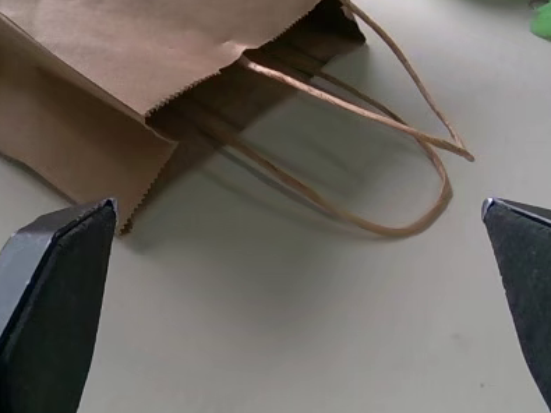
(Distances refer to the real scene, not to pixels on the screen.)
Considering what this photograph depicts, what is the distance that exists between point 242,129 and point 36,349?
0.678 ft

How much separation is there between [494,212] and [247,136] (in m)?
0.173

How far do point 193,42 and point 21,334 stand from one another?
0.161m

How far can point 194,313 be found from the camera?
0.668ft

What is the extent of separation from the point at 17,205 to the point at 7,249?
0.524 ft

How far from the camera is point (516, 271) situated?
0.094m

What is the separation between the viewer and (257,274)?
21.9cm

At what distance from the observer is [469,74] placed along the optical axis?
1.046 ft

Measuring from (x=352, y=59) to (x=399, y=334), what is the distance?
168 millimetres

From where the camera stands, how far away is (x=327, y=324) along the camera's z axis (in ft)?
0.686

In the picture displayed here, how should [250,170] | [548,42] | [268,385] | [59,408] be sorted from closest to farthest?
[59,408], [268,385], [250,170], [548,42]

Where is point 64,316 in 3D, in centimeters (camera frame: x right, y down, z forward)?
(-2.9, 1.5, 7.6)

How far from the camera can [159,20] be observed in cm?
20.5

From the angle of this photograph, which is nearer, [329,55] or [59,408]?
[59,408]

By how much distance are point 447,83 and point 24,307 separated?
0.943 feet

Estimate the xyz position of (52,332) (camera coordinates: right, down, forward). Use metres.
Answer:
(-0.029, 0.017, 0.071)

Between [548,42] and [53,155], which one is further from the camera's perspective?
[548,42]

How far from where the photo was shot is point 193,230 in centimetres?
22.6

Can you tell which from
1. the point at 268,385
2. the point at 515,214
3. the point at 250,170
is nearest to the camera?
the point at 515,214

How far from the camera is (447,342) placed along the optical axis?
0.211 meters

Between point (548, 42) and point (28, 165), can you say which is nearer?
point (28, 165)

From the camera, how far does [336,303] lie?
8.47 inches

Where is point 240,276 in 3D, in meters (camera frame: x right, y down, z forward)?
(-0.014, 0.028, 0.216)
